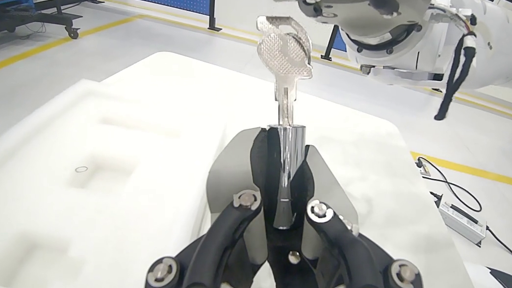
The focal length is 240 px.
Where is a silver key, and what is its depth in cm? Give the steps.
Pixel: (286, 54)
Edges: (283, 17), (287, 125)
Size in pixels = √((287 − 283)² + (125 − 17)²) = 108 px
Real size ≈ 4.8 cm
Distance from the camera = focal length × real size ÷ size in pixels = 240 × 4.8 ÷ 108 = 10.7 cm
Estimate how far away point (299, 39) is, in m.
0.103
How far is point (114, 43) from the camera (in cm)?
194.0
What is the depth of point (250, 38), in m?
2.853
